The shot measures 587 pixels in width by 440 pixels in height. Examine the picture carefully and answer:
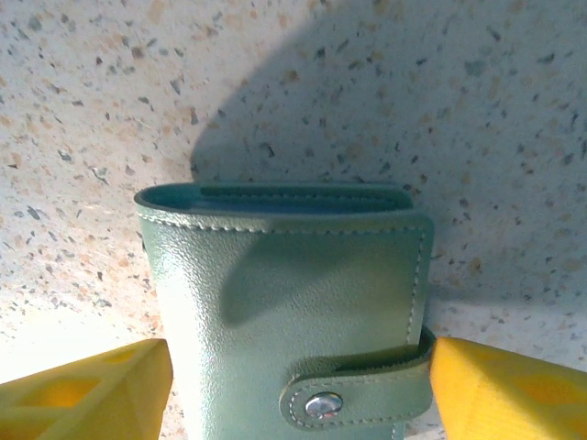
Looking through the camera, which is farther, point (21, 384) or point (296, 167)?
point (296, 167)

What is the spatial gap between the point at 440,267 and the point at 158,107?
0.090 meters

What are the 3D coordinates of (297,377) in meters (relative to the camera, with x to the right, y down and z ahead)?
(0.001, 0.040, 0.094)

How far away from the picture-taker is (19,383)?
0.223 ft

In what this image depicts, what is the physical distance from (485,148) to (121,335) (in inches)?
5.38

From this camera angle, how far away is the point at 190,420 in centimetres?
10.8

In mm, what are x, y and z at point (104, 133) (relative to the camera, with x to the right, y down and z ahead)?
(-55, -26, 103)

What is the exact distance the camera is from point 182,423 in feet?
0.493

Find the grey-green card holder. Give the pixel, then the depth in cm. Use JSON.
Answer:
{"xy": [285, 303], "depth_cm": 8.7}

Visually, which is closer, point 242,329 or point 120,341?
point 242,329

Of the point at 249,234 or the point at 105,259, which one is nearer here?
the point at 249,234

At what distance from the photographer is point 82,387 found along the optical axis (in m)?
0.070

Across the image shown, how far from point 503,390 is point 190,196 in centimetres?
8.1

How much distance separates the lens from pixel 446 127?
8.7 cm

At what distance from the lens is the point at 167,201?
93mm

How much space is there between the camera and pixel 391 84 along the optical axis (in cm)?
8.5

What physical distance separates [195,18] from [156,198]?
0.045 meters

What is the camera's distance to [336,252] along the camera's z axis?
0.082 metres
